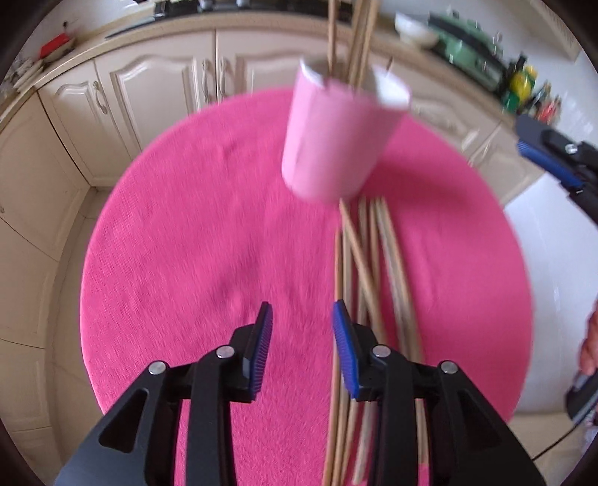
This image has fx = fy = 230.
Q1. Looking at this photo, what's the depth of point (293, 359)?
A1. 145 mm

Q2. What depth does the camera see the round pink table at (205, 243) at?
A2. 167 mm

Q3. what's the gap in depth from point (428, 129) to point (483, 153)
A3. 227 mm

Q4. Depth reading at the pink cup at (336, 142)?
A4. 139 mm

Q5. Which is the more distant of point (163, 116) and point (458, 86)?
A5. Point (163, 116)

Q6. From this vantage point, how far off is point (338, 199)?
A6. 198 mm

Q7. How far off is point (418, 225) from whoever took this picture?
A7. 214 mm

